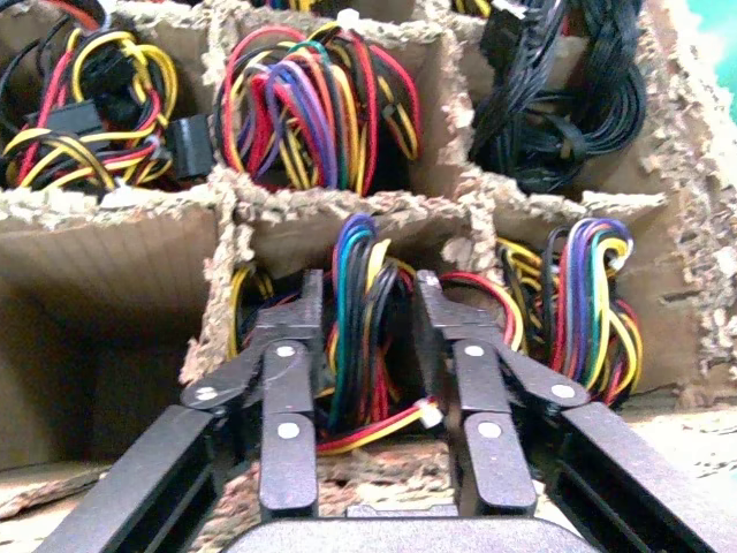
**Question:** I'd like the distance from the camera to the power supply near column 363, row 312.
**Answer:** approx. 151 millimetres

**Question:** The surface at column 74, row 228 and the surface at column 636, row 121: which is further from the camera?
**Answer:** the surface at column 636, row 121

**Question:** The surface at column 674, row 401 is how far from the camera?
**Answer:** approx. 208 millimetres

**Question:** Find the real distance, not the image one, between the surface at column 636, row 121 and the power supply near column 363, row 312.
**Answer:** approx. 158 millimetres

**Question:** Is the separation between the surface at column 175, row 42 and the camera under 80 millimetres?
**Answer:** no

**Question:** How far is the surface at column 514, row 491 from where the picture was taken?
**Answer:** approx. 73 millimetres

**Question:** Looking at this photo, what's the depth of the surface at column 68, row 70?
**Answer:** approx. 154 millimetres

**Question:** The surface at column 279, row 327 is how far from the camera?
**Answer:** approx. 115 millimetres

